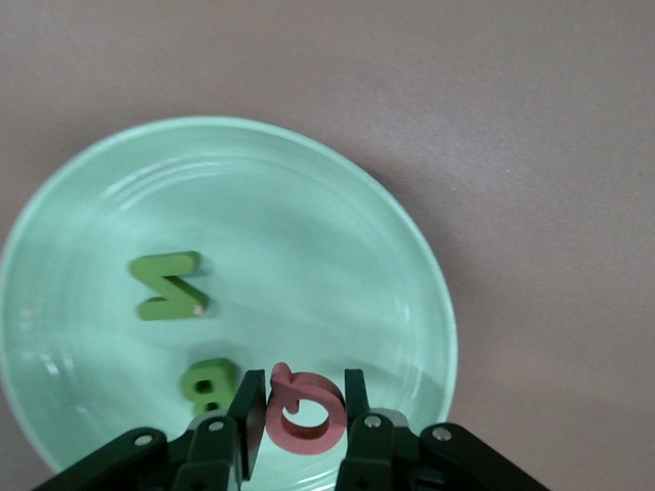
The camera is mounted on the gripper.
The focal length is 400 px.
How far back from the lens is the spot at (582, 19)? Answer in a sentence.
The camera sees the spot at (582, 19) at a depth of 157 millimetres.

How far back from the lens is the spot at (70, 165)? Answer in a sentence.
The camera sees the spot at (70, 165) at a depth of 154 millimetres.

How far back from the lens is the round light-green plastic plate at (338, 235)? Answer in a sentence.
The camera sees the round light-green plastic plate at (338, 235) at a depth of 173 millimetres.

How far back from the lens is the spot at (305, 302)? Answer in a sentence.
The camera sees the spot at (305, 302) at a depth of 182 millimetres.

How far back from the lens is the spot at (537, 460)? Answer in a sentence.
The camera sees the spot at (537, 460) at a depth of 195 millimetres.

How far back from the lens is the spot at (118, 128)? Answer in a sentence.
The camera sees the spot at (118, 128) at a depth of 176 millimetres.

